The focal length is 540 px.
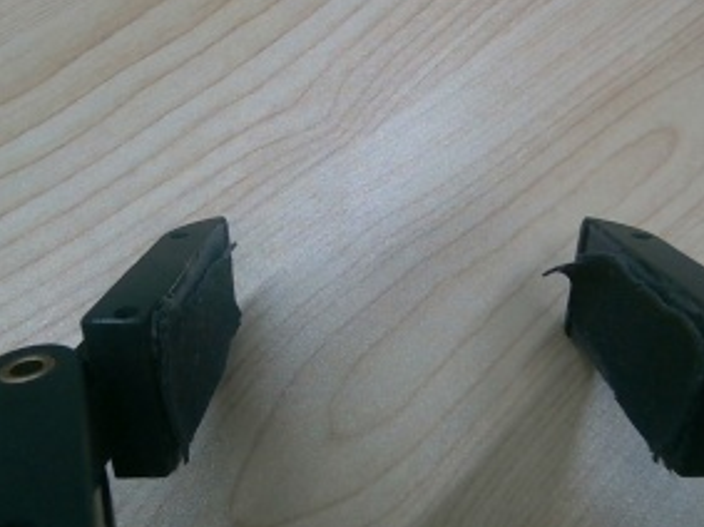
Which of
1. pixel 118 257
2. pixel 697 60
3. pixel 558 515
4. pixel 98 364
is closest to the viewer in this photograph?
pixel 98 364

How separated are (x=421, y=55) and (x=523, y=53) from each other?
0.086 ft

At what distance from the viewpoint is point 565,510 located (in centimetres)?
9.0

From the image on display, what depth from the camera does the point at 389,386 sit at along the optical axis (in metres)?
0.100

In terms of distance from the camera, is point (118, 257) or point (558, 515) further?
point (118, 257)

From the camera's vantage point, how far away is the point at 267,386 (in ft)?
0.330

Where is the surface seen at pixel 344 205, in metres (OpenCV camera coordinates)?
(-0.002, -0.013, 0.118)

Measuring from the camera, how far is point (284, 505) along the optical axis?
0.299ft

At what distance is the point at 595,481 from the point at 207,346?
0.069m

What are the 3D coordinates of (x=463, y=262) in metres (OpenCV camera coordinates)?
(0.023, 0.000, 0.111)

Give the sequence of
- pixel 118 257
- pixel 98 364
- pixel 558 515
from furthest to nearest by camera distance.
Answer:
pixel 118 257 → pixel 558 515 → pixel 98 364

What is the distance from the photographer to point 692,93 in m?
0.131

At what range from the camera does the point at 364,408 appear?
3.87 inches

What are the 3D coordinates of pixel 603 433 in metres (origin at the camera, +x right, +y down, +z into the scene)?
(0.045, 0.031, 0.095)

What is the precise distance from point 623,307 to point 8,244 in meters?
0.118

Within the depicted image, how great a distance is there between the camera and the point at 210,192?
0.120m

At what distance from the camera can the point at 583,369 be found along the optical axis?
101 mm

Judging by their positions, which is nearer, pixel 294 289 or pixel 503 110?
pixel 294 289

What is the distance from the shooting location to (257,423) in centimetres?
9.7

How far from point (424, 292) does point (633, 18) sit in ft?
0.330

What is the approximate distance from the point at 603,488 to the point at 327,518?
4.8 centimetres

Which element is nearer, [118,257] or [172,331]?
[172,331]

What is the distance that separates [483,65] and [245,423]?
0.102 metres
